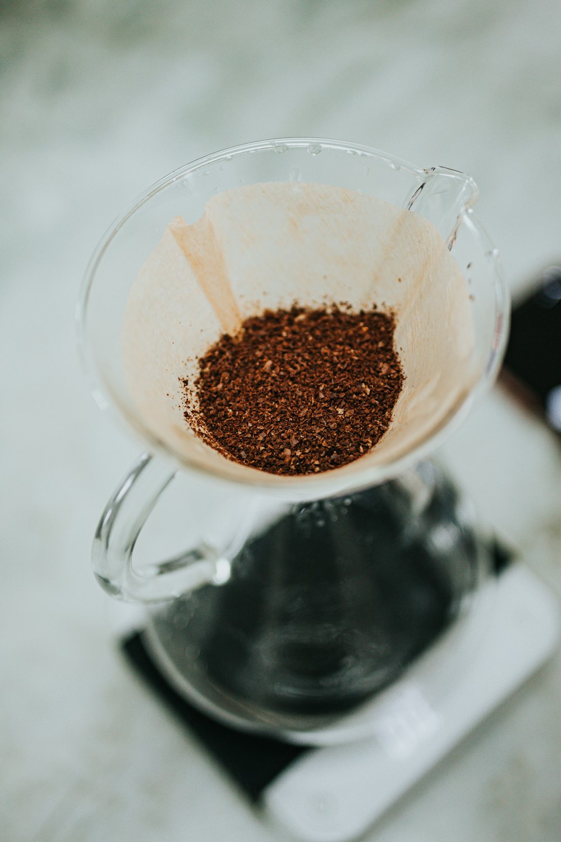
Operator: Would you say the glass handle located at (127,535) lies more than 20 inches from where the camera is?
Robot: no
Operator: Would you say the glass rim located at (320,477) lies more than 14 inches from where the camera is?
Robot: no
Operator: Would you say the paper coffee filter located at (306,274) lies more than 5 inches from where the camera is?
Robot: yes
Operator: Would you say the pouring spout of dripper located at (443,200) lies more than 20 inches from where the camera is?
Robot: no
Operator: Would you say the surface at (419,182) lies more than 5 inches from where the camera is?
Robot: yes
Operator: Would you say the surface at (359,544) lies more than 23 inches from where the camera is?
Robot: no
